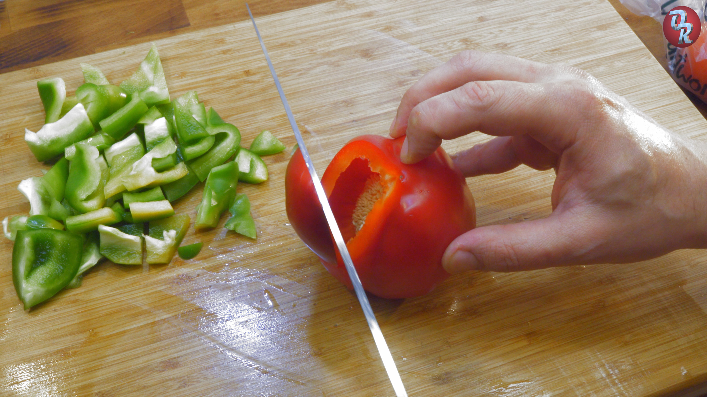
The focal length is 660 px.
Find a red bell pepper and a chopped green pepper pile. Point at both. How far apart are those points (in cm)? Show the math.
Red bell pepper: at (382, 214), depth ≈ 28.8 cm
Chopped green pepper pile: at (126, 178), depth ≈ 36.1 cm
Gap across the image ≈ 13.8 cm
Depth gap = 36.1 - 28.8 = 7.3 cm
Total distance = √(gap across the image² + depth gap²) = √(13.8² + 7.3²) = 15.6 cm
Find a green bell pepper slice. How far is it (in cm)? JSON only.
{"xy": [44, 263], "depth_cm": 33.9}
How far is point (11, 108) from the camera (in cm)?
40.8
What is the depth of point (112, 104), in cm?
39.7
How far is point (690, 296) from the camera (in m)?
0.33
